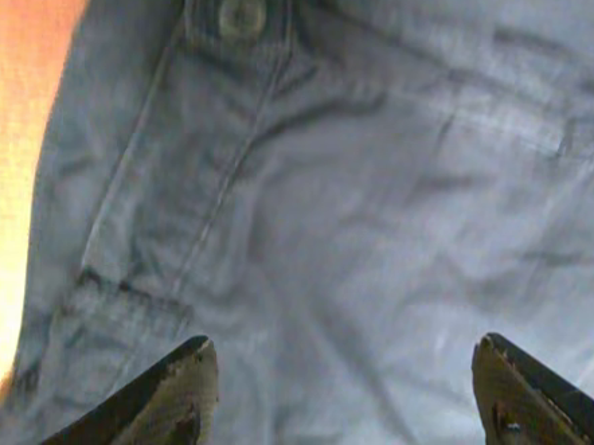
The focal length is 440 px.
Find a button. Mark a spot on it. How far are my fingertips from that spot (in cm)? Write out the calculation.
Where the fingertips would meet: at (342, 357), depth ~ 9.5 cm
Button: at (242, 7), depth ~ 16.7 cm
Forward = object depth - fingertip depth = 16.7 - 9.5 = 7.2 cm
Right of the fingertips ~ -3.9 cm
Down from the fingertips ~ -10.9 cm
Distance = sqrt(forward**2 + right**2 + down**2) = sqrt(7.2**2 + (-3.9)**2 + (-10.9)**2) = 13.6 cm
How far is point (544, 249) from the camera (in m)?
0.232
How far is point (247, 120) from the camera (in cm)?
17.5
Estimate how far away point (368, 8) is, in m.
0.182
